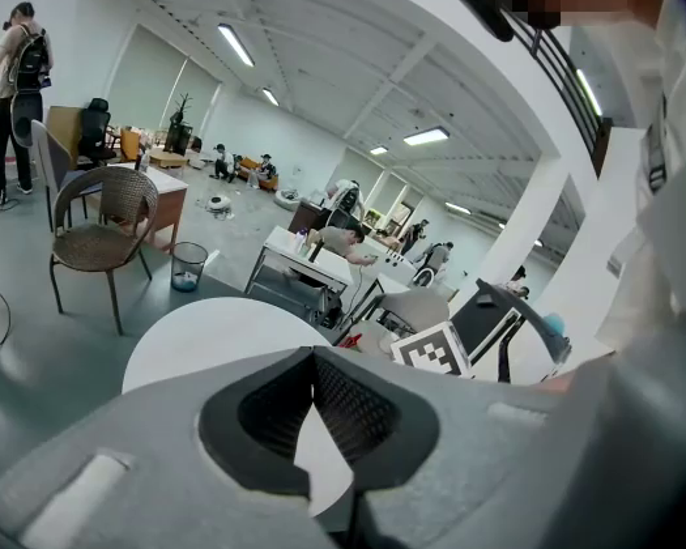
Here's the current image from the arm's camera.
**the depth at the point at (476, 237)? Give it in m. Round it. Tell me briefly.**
Somewhere near 4.6 m.

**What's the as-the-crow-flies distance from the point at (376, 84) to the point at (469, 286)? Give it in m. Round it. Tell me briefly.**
approx 2.9 m

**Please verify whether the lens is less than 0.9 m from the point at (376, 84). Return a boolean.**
false

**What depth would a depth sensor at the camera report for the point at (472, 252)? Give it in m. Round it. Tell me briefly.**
About 4.7 m.

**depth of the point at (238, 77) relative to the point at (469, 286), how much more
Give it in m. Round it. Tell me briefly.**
Around 1.4 m deeper.

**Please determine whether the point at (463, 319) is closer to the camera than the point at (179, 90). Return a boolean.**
true

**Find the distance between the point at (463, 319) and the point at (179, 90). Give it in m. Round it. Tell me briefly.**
Estimated: 6.0 m.

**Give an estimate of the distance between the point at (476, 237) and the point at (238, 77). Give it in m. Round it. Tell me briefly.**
Around 7.4 m.

